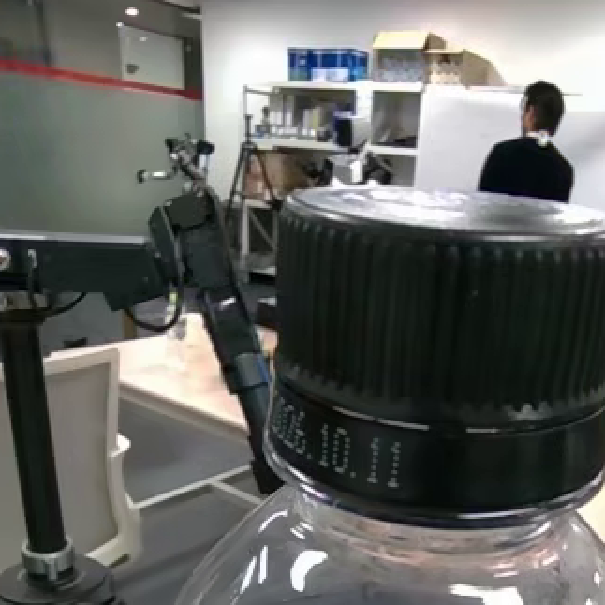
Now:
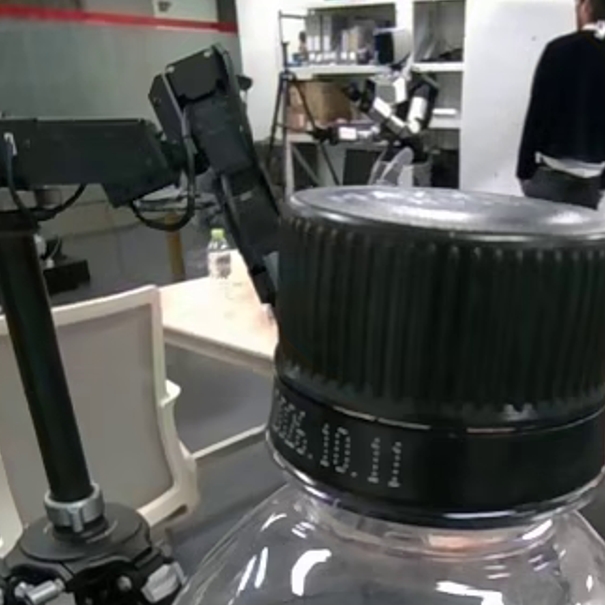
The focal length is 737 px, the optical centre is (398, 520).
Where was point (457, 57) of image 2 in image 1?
[412, 143]
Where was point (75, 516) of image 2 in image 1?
[51, 565]
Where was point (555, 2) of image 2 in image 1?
[504, 105]
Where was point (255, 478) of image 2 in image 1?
[195, 531]
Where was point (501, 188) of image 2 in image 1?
hidden
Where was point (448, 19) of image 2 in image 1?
[405, 109]
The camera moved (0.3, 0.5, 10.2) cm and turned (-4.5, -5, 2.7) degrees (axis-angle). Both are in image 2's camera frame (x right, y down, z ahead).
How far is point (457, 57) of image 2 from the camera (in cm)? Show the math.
Same point in image 1: (412, 143)
Lens distortion: small
With the camera's turn undone = (412, 143) rotated by (4.5, 5, -2.7) degrees = (459, 63)
Parallax in y = 63 − 57 = 6 px, too small to triangulate
Depth by eye ≈ 609.4 cm
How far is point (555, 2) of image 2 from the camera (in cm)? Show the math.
Same point in image 1: (504, 105)
Lens distortion: too large to triangulate
Depth by eye ≈ 505.1 cm
